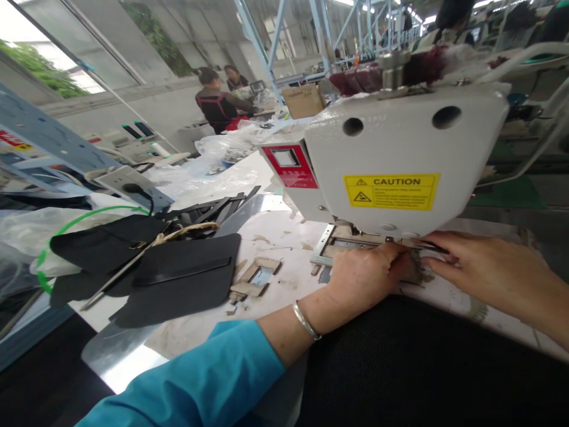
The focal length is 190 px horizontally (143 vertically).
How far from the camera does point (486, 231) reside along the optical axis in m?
0.230

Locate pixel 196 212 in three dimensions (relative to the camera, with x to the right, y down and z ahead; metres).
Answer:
(-0.244, -0.001, 0.613)

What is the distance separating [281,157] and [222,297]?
299 millimetres

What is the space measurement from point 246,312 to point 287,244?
0.148 meters

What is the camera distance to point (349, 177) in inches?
5.36

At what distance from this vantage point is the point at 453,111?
0.257ft

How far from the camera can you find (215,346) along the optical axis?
0.653 feet

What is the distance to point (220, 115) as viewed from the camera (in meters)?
2.339

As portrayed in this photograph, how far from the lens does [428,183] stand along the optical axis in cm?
10.7

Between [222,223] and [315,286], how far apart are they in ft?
1.079

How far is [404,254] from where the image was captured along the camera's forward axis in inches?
8.49

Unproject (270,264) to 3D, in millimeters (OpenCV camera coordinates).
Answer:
(-21, 117, 336)

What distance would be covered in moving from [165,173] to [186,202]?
20.58 inches

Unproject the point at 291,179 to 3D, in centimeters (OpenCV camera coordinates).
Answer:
(0.8, -4.1, 17.7)

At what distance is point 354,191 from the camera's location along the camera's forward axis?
14.4 centimetres

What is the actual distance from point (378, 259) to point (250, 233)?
29.0 centimetres

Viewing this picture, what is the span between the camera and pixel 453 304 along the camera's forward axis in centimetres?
18.5

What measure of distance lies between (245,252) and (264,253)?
0.134 feet
